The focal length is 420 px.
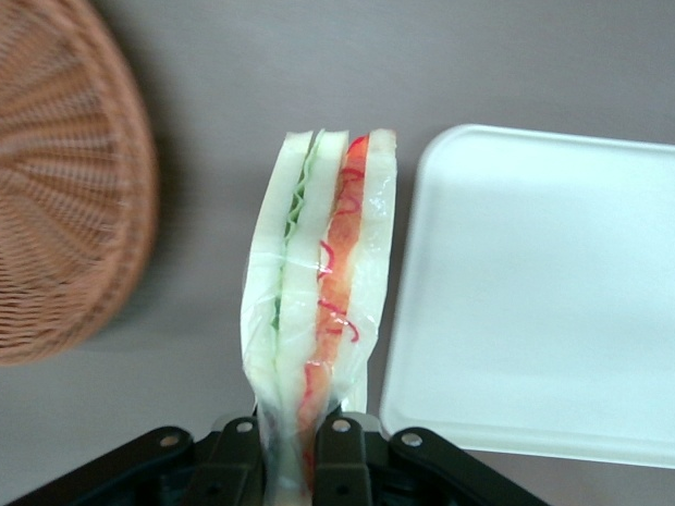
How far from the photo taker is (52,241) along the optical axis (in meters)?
0.308

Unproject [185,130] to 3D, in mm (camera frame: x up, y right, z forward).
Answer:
(85, -105, 292)

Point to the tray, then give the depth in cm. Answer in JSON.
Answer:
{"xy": [541, 296], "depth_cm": 32.5}

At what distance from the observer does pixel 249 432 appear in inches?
4.46

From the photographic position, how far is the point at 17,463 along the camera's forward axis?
0.398 m

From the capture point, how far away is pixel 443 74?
0.278 m

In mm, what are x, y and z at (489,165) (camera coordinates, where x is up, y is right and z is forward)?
(61, 106, 295)

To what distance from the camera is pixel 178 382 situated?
36.3 centimetres

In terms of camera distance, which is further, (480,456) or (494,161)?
(480,456)

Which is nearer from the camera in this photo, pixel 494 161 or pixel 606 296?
pixel 494 161

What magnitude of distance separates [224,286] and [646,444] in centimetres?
38.8

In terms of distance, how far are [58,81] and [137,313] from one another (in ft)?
0.576

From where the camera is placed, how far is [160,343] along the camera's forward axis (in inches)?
13.76

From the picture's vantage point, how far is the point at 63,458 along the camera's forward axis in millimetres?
395

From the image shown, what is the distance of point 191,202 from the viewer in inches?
12.15

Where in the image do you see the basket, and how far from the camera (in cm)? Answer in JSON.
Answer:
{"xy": [62, 187], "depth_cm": 29.3}

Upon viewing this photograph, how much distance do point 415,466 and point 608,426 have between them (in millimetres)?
354

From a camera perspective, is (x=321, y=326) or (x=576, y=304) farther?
(x=576, y=304)

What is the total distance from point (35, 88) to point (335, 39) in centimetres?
19.6
